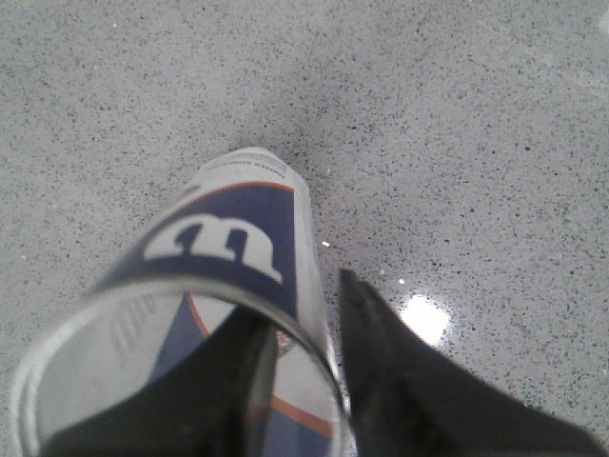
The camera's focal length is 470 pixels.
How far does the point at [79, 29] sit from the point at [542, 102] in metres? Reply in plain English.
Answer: It comes to 0.340 m.
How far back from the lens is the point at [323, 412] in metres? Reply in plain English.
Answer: 0.113 m.
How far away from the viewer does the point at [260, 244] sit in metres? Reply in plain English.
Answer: It's 0.128 m away.
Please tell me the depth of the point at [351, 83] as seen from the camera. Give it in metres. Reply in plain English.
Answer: Approximately 0.335 m.
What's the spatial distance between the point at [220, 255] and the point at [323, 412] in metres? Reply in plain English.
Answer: The distance is about 0.046 m.
